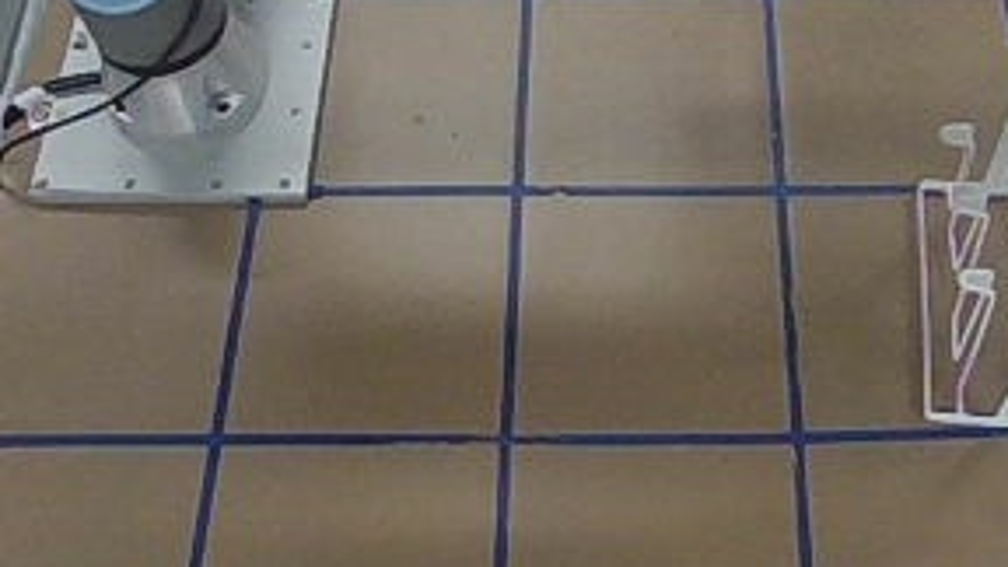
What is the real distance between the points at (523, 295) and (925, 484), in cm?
37.4
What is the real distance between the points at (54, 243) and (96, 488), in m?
0.242
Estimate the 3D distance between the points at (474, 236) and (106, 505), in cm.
37.3
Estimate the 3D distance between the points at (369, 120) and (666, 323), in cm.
35.3
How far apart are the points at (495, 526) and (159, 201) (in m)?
0.444
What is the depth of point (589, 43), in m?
1.264
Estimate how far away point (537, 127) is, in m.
1.216
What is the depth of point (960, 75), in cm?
123.9
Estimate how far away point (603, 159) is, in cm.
119.4
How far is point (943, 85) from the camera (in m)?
1.230
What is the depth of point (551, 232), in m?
1.158
